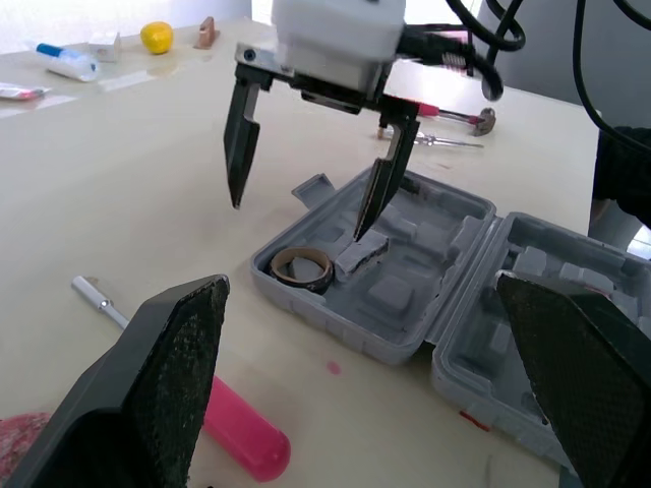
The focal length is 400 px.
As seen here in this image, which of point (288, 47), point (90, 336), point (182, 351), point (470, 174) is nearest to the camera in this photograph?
point (182, 351)

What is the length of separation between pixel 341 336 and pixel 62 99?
1.558 feet

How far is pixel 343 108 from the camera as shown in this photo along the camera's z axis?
0.22 m

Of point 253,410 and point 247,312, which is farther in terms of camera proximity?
point 247,312

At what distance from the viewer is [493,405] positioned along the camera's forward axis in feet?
0.62

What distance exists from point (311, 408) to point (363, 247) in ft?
0.40

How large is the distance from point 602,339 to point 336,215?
0.26 metres

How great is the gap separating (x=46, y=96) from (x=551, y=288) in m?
0.59

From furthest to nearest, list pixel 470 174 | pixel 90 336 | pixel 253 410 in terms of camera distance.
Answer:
pixel 470 174 > pixel 90 336 > pixel 253 410

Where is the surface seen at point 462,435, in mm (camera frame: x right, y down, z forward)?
(64, 91, 190)

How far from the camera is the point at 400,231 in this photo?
30.5 centimetres

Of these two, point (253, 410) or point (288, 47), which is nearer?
point (288, 47)

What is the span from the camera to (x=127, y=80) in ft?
1.81

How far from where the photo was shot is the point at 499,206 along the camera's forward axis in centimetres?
36.4

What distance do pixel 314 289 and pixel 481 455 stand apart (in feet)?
0.41

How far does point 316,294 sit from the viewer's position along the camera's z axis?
0.792 ft

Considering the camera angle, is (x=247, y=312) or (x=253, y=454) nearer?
(x=253, y=454)

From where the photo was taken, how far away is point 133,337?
0.07m

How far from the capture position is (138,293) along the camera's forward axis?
24.5 cm

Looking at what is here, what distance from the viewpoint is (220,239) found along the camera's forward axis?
0.957ft

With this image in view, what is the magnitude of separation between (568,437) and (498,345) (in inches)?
6.36

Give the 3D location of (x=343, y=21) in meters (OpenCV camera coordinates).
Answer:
(0.005, -0.071, 0.127)

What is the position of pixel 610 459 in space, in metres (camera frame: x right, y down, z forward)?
(0.045, 0.034, 0.063)
